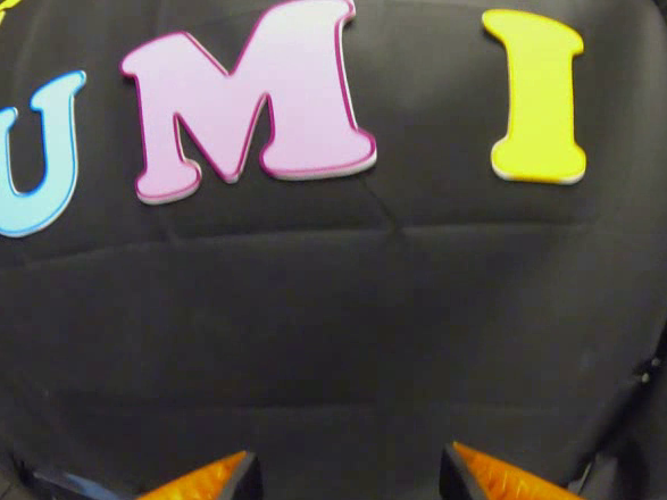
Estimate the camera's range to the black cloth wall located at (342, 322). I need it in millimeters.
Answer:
Maybe 552 millimeters.
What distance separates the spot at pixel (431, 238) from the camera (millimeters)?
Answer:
Close to 518 millimeters.
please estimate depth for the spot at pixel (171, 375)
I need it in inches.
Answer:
Roughly 23 inches.
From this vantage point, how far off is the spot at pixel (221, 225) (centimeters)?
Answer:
Roughly 52 centimeters.
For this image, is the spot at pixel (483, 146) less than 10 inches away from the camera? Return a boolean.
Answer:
False
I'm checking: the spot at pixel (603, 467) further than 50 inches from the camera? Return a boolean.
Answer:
False
